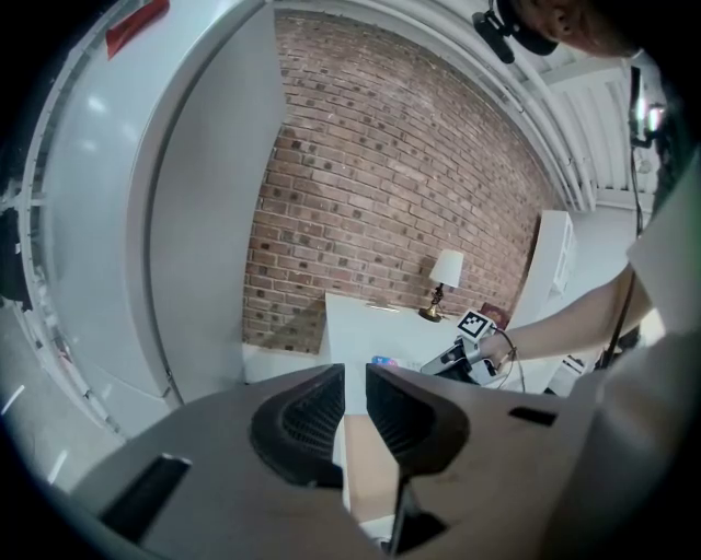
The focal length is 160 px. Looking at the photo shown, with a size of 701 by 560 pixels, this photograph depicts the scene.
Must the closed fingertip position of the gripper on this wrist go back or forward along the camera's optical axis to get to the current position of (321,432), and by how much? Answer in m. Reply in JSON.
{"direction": "back", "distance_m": 0.036}

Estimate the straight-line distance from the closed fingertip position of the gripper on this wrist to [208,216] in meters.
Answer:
0.43

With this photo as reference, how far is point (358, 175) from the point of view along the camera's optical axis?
0.68 m

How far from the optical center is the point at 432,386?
2.55 inches

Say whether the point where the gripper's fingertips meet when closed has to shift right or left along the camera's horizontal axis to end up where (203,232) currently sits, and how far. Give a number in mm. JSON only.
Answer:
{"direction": "left", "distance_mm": 341}

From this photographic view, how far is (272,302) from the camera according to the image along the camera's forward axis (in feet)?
2.50

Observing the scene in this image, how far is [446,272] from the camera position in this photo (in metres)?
0.75

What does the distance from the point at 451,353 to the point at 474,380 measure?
75mm

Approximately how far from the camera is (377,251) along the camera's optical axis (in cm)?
80.6

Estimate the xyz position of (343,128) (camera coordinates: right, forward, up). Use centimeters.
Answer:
(-4.4, 59.9, 70.2)

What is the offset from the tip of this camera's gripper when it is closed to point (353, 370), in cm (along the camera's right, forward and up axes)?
(-0.7, 25.6, -16.0)

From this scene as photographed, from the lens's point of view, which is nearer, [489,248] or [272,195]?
[272,195]

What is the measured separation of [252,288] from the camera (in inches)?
28.40

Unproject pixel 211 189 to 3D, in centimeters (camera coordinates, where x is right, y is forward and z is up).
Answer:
(-31.0, 27.1, 20.2)

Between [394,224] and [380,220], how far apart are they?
0.08 m

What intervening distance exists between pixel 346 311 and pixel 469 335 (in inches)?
18.29

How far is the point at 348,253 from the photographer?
0.78 m

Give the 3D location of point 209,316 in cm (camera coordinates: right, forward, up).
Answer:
(-40.7, 38.0, -10.2)

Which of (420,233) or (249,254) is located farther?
(420,233)

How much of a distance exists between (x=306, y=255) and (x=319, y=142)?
0.52 metres

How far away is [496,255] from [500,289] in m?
0.33

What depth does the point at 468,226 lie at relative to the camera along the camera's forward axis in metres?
0.89

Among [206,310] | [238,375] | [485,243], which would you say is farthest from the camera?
[485,243]

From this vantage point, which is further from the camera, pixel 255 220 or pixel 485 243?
pixel 485 243

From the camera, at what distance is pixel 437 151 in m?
0.71

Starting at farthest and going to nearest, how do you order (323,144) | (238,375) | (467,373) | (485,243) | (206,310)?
(485,243) → (238,375) → (323,144) → (206,310) → (467,373)

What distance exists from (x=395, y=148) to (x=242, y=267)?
35.07 inches
